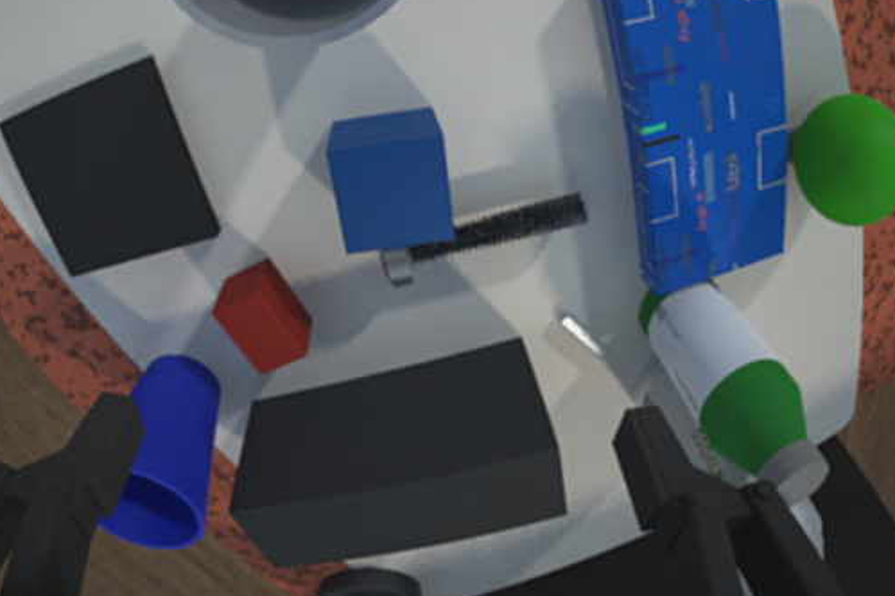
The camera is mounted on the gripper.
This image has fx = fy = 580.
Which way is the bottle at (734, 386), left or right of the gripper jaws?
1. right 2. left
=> 1
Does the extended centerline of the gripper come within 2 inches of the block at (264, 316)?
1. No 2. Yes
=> 1
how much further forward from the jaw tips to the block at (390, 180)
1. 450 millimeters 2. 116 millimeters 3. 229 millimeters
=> 2
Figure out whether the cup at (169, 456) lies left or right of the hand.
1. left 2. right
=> 1
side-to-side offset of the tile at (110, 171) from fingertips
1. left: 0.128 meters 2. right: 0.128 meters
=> 1
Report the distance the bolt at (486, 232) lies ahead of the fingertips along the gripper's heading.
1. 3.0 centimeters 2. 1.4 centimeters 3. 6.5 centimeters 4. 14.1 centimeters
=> 4
